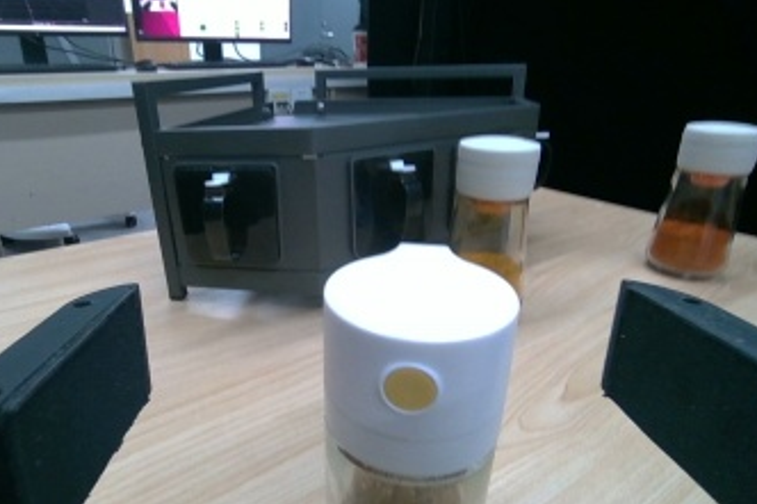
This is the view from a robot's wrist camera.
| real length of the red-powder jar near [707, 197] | 16.1 centimeters |
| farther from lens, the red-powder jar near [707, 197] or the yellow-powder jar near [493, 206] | the red-powder jar |
